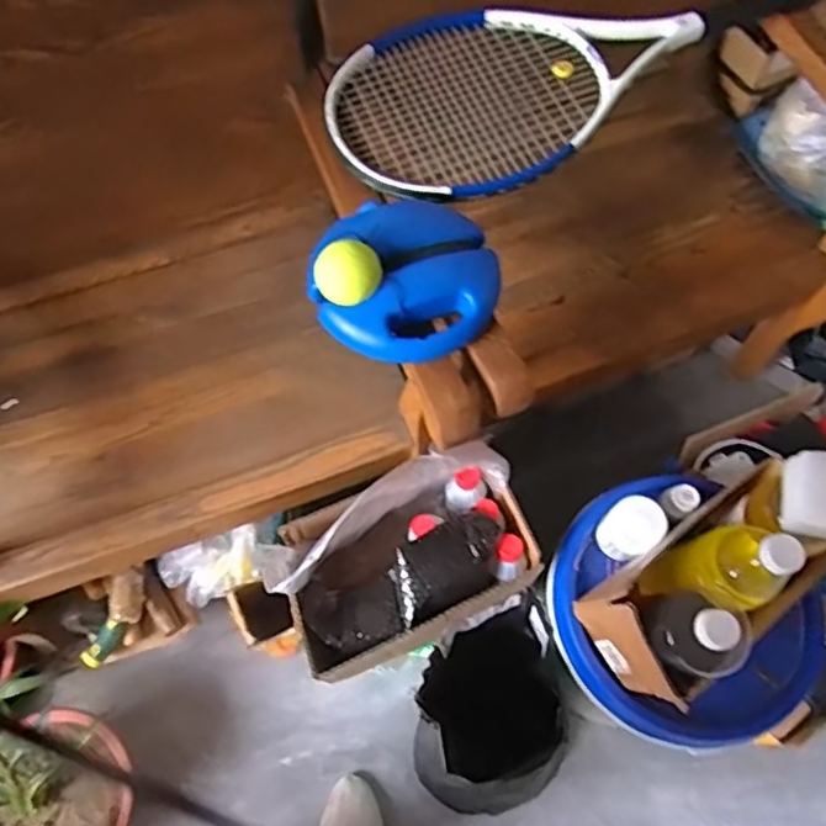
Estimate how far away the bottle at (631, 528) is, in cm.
84.2
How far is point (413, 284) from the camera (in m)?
0.718
